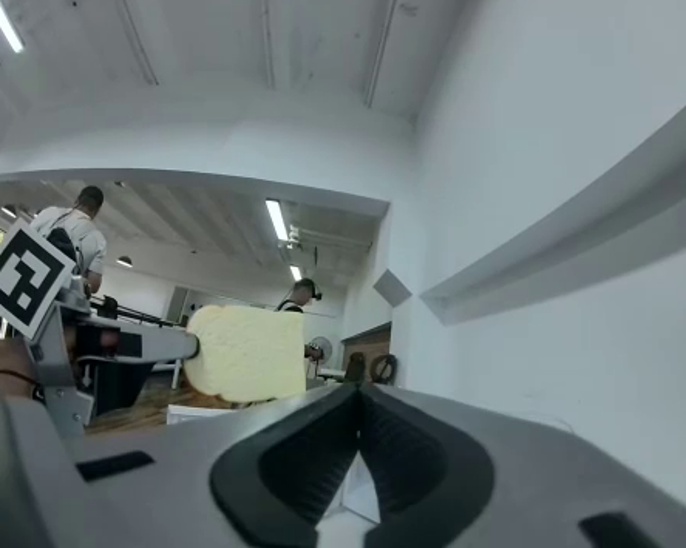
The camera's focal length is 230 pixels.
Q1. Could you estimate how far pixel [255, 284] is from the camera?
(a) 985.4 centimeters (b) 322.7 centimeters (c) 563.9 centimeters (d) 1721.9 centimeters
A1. c

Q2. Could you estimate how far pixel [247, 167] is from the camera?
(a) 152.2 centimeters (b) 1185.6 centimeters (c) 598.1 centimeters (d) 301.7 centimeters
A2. a

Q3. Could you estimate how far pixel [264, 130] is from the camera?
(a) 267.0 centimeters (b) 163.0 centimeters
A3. b

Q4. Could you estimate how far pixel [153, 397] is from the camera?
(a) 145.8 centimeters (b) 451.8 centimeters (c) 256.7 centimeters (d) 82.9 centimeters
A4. c

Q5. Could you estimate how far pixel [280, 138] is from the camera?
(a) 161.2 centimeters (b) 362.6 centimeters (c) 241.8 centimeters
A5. a

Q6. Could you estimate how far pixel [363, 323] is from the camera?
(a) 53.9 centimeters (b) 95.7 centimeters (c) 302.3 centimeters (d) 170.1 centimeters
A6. c

